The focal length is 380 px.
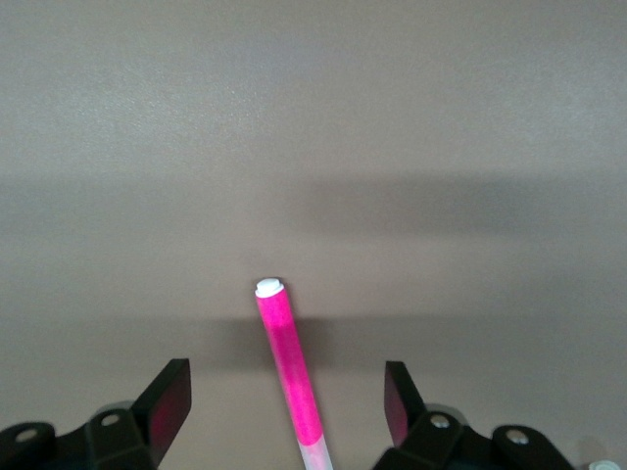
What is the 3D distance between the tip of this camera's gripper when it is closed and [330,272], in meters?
0.06

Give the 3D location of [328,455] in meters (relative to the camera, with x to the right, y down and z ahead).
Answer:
(0.008, 0.131, 0.224)

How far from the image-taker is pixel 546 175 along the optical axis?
7.42 inches

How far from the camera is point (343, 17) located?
0.571 ft

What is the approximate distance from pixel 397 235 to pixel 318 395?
10.2 cm

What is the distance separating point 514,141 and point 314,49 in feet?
0.35

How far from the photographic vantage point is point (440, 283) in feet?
0.66

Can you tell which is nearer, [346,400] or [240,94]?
[240,94]

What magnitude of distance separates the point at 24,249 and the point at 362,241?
7.02 inches

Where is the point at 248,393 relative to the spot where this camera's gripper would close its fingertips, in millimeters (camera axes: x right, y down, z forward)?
(-28, 30, 52)

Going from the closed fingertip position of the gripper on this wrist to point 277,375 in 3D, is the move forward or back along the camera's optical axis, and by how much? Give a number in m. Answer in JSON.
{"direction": "forward", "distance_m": 0.049}

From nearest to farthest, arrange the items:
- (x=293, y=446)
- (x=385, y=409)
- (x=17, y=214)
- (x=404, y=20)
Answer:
(x=385, y=409)
(x=404, y=20)
(x=17, y=214)
(x=293, y=446)

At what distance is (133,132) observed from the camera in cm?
18.6

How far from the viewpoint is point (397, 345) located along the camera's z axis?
0.684ft

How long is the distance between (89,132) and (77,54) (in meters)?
0.04

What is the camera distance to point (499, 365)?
0.21 m

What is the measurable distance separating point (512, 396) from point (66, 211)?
0.26 meters

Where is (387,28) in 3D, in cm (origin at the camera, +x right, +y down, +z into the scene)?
(3.3, -9.7, 17.5)

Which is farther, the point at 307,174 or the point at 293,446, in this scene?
the point at 293,446

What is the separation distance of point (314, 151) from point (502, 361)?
0.15 metres

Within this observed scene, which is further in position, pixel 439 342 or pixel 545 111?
pixel 439 342

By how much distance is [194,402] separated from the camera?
21.7cm

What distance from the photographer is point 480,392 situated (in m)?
0.21

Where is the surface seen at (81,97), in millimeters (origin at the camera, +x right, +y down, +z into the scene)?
(-114, -68, 182)

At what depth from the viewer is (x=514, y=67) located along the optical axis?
178 millimetres

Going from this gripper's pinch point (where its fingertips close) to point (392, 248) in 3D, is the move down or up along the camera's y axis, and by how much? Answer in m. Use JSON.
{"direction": "up", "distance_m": 0.054}

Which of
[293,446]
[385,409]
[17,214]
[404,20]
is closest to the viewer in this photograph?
[385,409]
